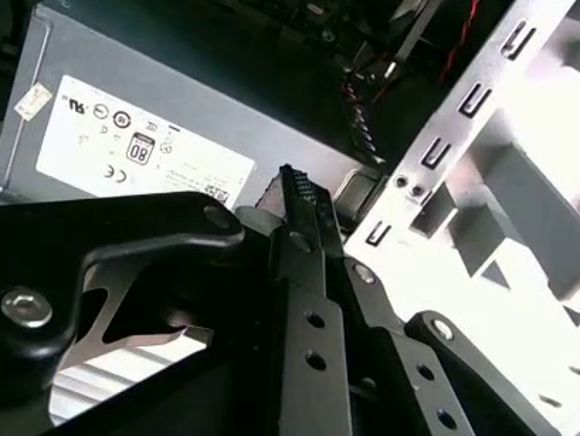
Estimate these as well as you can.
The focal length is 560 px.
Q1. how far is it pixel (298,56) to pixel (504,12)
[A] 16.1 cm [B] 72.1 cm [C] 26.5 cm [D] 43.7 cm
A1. [A] 16.1 cm

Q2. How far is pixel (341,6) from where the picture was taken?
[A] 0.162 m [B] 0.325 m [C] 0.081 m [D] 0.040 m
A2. [B] 0.325 m

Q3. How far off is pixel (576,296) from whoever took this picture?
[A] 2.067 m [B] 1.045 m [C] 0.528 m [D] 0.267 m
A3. [D] 0.267 m

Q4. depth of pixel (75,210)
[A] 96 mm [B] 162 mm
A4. [A] 96 mm

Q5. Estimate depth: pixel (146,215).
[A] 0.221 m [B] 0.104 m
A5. [B] 0.104 m

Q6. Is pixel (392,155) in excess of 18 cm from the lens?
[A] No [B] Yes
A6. [B] Yes

